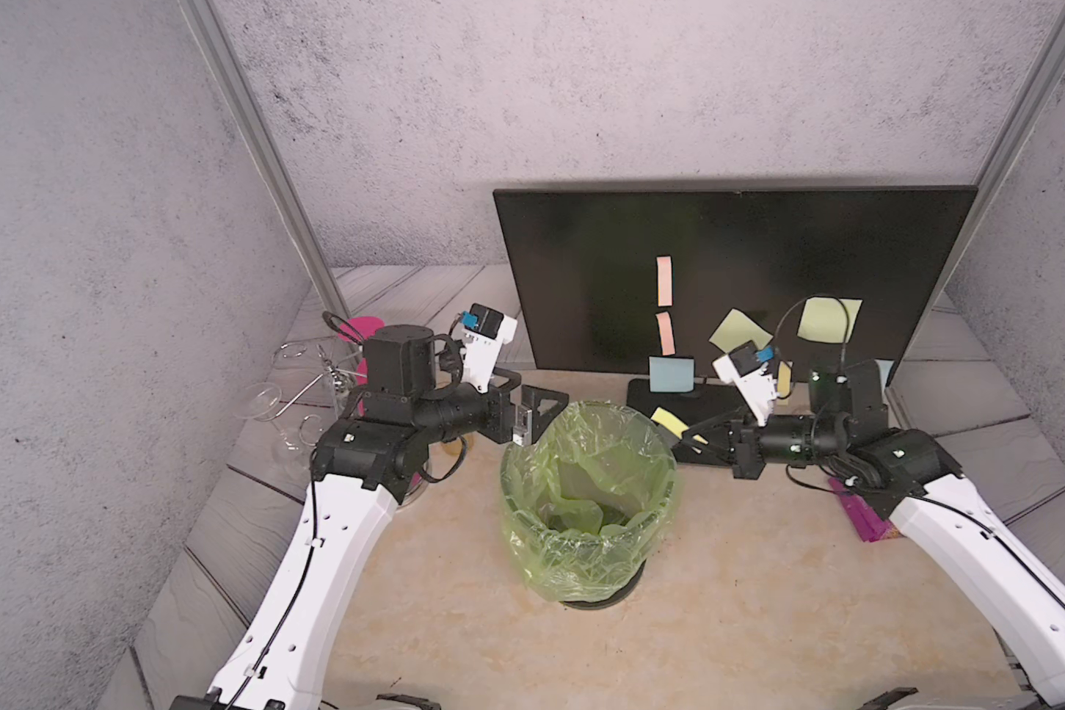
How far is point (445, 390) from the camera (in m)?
0.599
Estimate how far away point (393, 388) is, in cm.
52.2
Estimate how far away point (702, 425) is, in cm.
66.8
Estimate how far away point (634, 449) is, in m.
0.799
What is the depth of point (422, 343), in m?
0.535
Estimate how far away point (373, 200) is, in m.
0.978
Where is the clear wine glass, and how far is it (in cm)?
(263, 399), 80.3 cm
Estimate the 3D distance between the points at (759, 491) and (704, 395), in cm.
22.2
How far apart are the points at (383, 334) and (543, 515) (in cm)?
46.2
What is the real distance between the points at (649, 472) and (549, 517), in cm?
21.8
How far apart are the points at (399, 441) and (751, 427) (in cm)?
35.9
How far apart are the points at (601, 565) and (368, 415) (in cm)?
32.6
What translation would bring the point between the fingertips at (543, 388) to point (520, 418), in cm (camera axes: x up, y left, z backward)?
-3.7, 1.7, 8.7
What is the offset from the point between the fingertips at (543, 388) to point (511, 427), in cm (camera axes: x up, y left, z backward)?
-4.7, 2.7, 8.1
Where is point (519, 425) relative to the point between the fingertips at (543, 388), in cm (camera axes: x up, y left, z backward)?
-4.4, 1.9, 8.4
